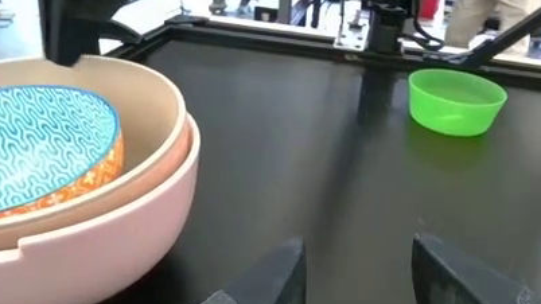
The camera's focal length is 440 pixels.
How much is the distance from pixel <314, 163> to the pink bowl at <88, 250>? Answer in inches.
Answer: 10.5 in
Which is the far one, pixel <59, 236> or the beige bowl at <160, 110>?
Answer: The beige bowl at <160, 110>
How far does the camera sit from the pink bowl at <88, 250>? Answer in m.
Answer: 0.212 m
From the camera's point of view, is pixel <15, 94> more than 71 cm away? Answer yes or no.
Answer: No
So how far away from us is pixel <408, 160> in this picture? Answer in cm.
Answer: 45.6 cm
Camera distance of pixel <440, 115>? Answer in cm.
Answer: 50.3 cm
